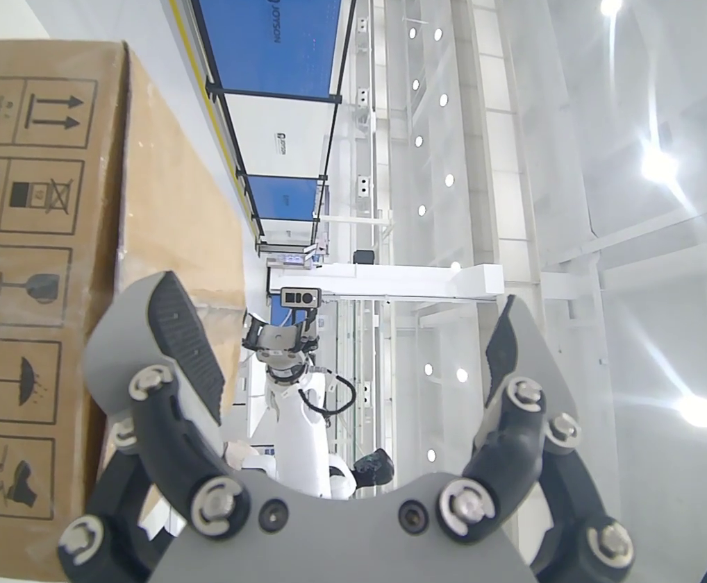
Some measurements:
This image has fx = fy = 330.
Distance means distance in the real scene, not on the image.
**Question:** Distance, the point at x=571, y=57 to the point at x=603, y=3?
**Answer:** around 0.69 m

**Question:** Please report the distance between the lens and the point at x=305, y=130.
**Answer:** around 3.48 m

**Question:** Camera-wise, the point at x=600, y=82 or the point at x=564, y=467, which is closer?
**Answer:** the point at x=564, y=467

**Question:** Between the point at x=76, y=453 and the point at x=564, y=467, what's the distance?
**Answer:** around 0.16 m

**Question:** Would you say the point at x=571, y=57 or the point at x=76, y=453 is farther from the camera?
**Answer:** the point at x=571, y=57

**Question:** How long would a straight line from the point at x=193, y=160 to the point at x=600, y=82 be?
**Answer:** around 5.39 m

